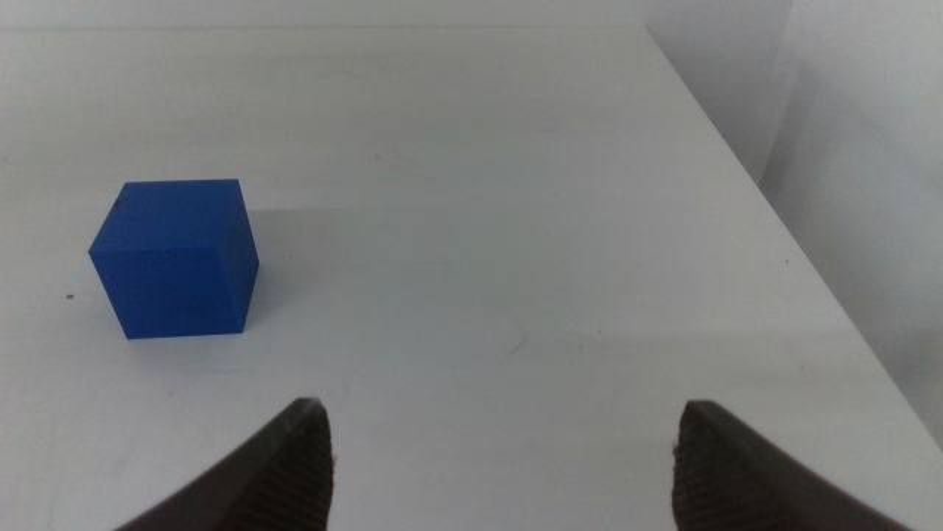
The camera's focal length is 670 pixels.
Is the gap between the fingertips and the blue cube seen at (174,258) smaller than 4.1 inches? Answer: No.
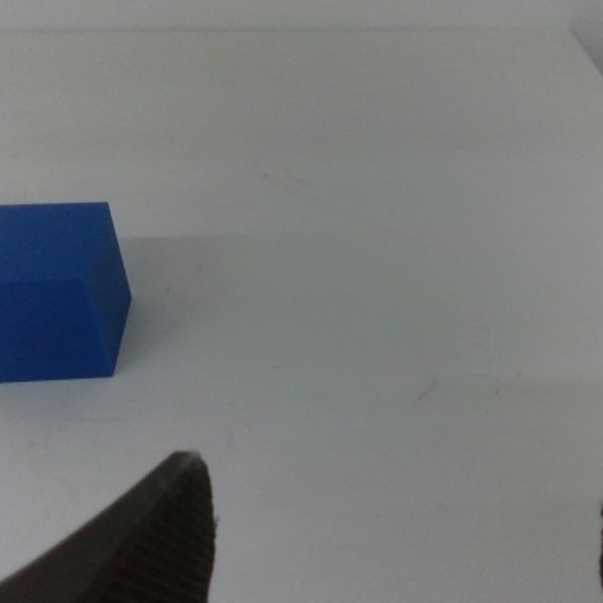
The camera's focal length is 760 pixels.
Is the gap between the fingertips and the blue cube seen at (34,287) smaller than 4 inches? Answer: No.
